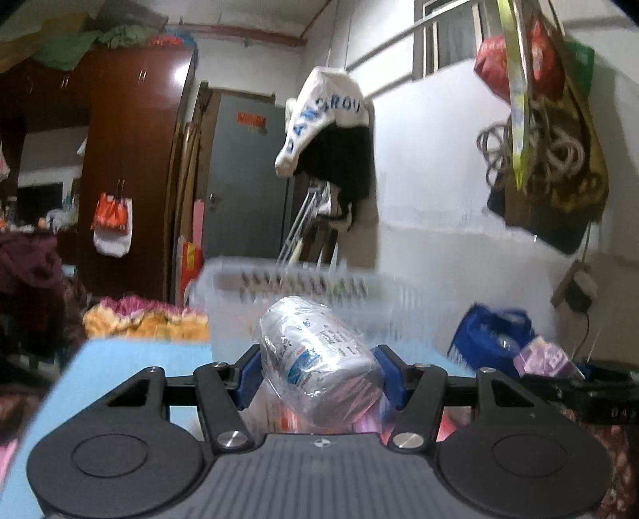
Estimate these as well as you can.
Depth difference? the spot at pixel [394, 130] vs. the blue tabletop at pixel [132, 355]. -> ~893mm
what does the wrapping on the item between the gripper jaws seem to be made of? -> It seems to be clear, crinkly plastic.
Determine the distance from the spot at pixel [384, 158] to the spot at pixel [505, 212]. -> ~873mm
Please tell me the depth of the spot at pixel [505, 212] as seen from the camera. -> ~553mm
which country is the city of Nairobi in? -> Nairobi is in Kenya.
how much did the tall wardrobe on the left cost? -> The photo doesn't show what the wardrobe cost, so I can't tell.
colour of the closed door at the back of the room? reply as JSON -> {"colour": "grey"}
